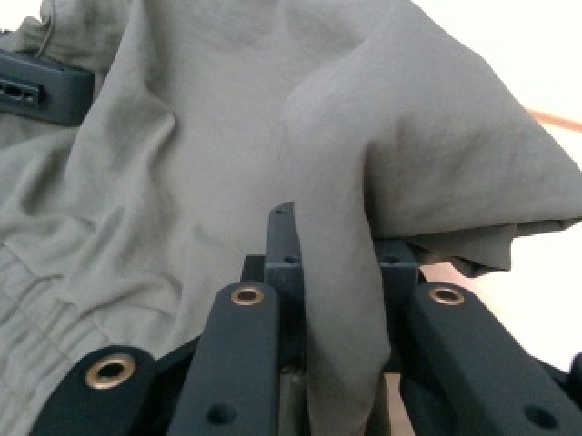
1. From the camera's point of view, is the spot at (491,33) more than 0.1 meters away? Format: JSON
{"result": true}
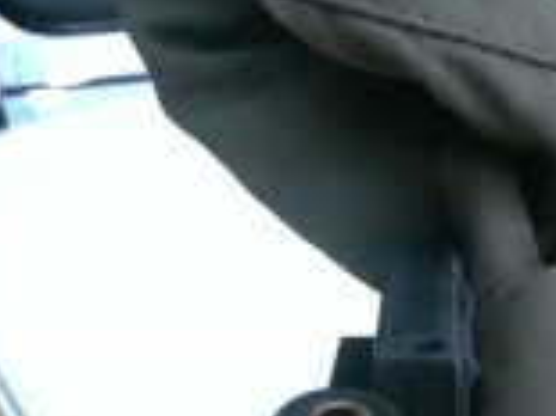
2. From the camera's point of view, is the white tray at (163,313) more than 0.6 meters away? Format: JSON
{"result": false}
